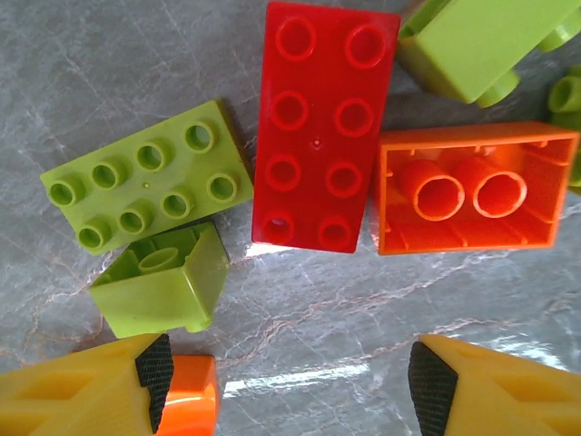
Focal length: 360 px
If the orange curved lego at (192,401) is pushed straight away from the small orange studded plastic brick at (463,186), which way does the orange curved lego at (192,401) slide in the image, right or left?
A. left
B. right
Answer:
A. left
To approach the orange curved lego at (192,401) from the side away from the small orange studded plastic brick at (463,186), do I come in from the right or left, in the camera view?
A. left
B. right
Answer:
A. left
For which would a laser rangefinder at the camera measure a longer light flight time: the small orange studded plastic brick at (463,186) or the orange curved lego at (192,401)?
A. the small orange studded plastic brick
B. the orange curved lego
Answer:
B. the orange curved lego
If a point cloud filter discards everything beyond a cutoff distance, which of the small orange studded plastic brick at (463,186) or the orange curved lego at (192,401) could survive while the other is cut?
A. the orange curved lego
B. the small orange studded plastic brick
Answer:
B. the small orange studded plastic brick
